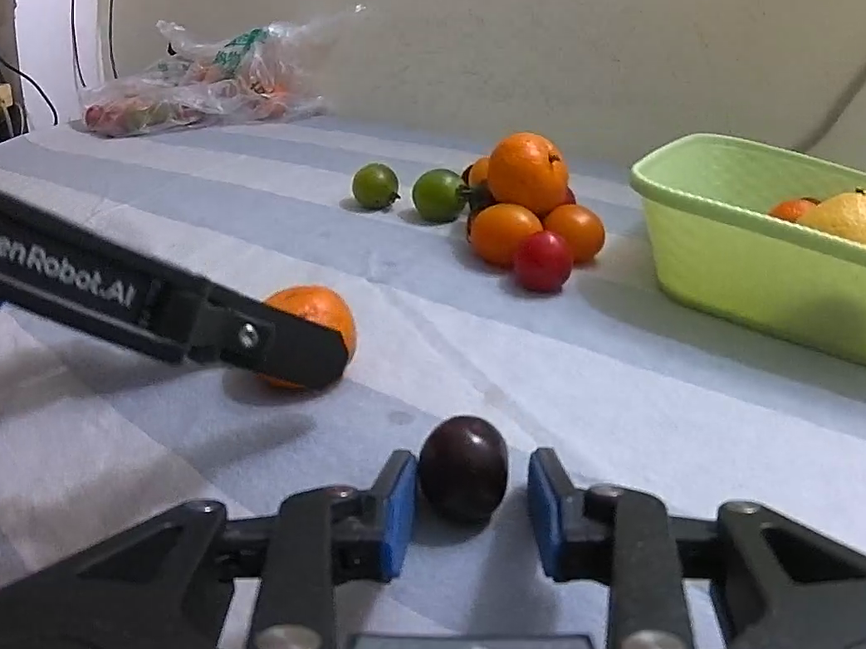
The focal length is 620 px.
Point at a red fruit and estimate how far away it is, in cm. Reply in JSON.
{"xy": [541, 264], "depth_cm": 26.2}
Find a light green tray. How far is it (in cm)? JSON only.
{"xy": [864, 305], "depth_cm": 20.7}
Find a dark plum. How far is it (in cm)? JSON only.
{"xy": [463, 459], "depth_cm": 13.7}
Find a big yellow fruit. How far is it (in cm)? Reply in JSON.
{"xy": [859, 215], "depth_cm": 21.4}
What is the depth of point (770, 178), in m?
0.348
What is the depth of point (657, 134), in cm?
48.5
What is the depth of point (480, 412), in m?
0.198
